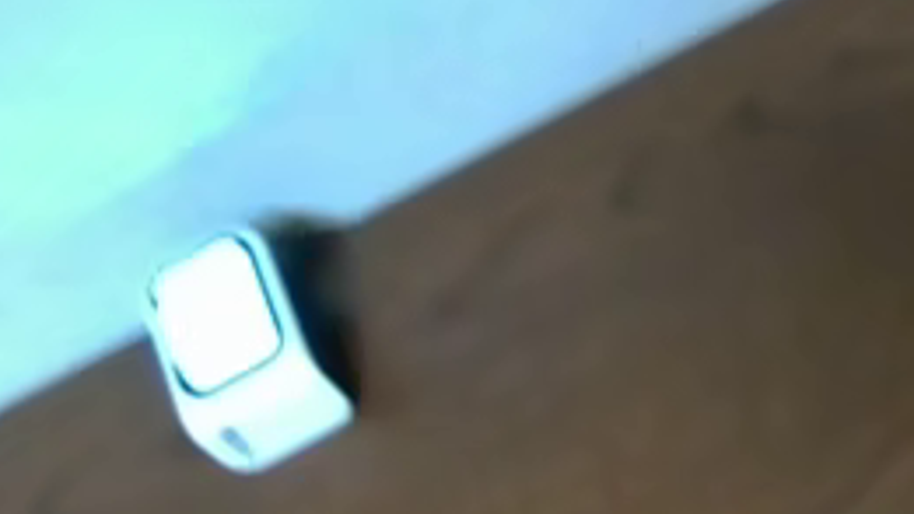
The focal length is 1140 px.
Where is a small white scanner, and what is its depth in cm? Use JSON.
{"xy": [264, 403], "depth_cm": 65.1}
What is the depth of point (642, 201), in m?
0.705
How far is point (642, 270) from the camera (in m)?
0.679
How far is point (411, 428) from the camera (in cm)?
67.6
